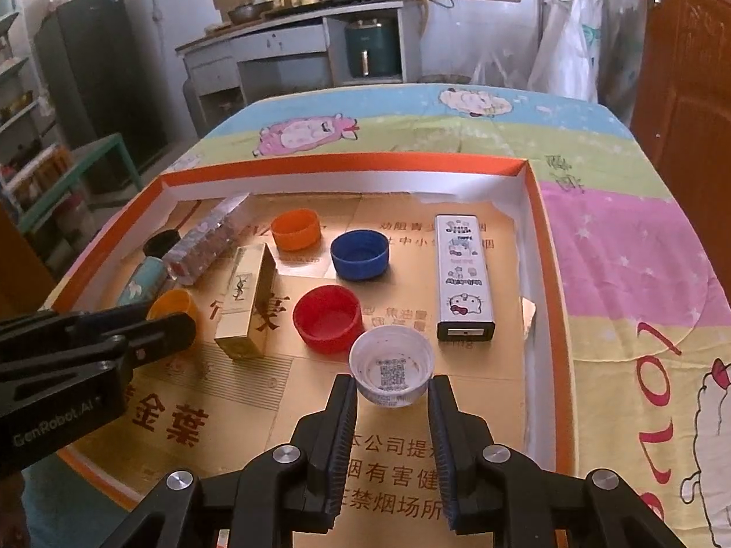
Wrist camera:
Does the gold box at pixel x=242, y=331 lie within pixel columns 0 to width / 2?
yes
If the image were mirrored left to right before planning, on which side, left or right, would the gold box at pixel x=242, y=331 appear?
right
